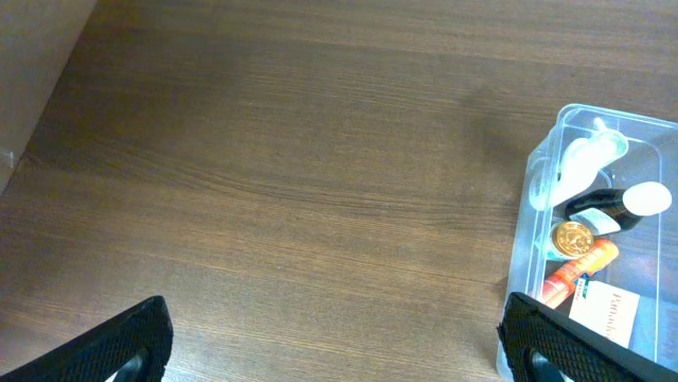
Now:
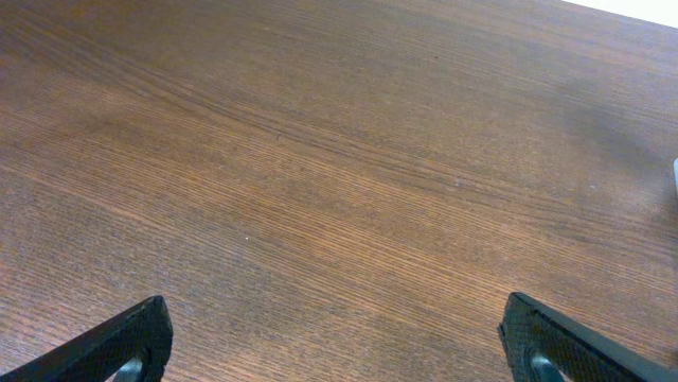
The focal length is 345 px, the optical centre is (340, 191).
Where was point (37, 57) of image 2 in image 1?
[126, 175]
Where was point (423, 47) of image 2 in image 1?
[362, 88]
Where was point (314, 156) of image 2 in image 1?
[302, 208]
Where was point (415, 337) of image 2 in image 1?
[367, 301]
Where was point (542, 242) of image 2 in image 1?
[435, 235]
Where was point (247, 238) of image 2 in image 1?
[279, 267]
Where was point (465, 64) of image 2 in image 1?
[393, 97]
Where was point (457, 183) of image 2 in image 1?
[386, 206]
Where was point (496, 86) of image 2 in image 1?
[415, 114]
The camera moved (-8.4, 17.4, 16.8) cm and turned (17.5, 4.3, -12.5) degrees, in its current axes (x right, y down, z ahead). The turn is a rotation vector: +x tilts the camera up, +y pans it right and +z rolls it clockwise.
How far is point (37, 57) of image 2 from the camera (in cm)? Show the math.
Same point in image 1: (126, 175)
Lens distortion: small
With the camera's turn undone = (126, 175) rotated by (-17.5, -4.3, 12.5) degrees = (83, 231)
Parallax in y = 231 − 57 = 174 px
Pixels from centre = 231 − 191 = 40 px
Depth = (focal length × move down − pixels from centre × move ahead) ÷ parallax = (345 × 17.4 − 40 × 16.8) ÷ 174 = (6003 − 672) ÷ 174 = 5331 ÷ 174 = 30.6 cm
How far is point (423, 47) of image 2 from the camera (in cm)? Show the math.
Same point in image 1: (362, 88)
Lens distortion: small
With the camera's turn undone = (362, 88) rotated by (-17.5, -4.3, 12.5) degrees = (345, 200)
Parallax in y = 200 − 47 = 153 px
Pixels from centre = 200 − 191 = 9 px
Depth = (focal length × move down − pixels from centre × move ahead) ÷ parallax = (345 × 17.4 − 9 × 16.8) ÷ 153 = (6003 − 151.2) ÷ 153 = 5851.8 ÷ 153 = 38.2 cm
